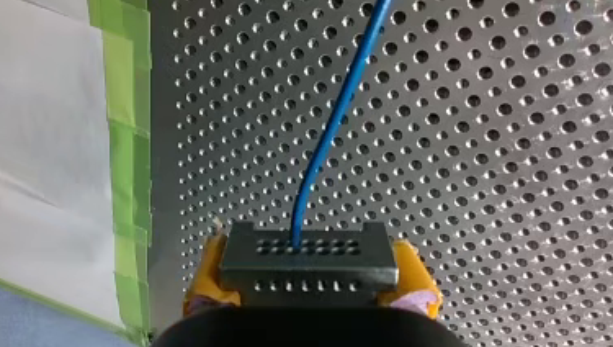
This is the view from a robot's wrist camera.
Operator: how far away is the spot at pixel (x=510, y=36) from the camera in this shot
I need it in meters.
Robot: About 0.292 meters.
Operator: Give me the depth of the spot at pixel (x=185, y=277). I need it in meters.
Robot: About 0.538 meters.
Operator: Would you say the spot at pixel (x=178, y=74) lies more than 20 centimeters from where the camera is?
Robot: Yes.
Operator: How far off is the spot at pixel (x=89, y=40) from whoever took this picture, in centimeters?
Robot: About 38.8 centimeters.
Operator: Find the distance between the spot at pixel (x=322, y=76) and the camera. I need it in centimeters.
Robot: About 34.3 centimeters.
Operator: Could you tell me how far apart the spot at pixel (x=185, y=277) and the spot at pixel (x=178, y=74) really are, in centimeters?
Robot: About 25.0 centimeters.
